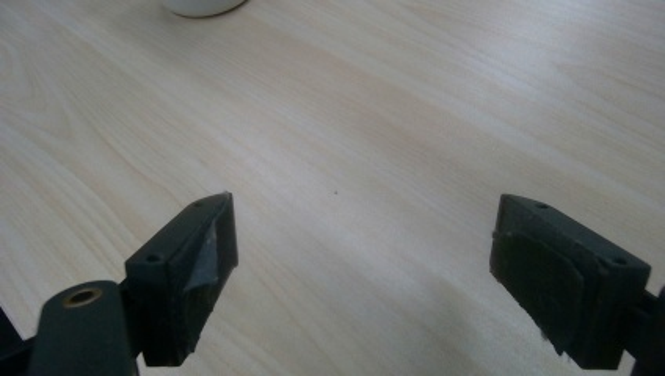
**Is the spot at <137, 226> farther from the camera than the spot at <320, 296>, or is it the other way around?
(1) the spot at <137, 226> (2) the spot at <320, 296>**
1

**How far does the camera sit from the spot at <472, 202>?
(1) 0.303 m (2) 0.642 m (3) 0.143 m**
3

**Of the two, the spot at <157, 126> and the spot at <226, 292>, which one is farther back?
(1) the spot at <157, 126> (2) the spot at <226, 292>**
1

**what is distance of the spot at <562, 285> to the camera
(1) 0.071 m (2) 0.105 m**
1

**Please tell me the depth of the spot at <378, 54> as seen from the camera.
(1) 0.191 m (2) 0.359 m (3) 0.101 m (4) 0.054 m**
1

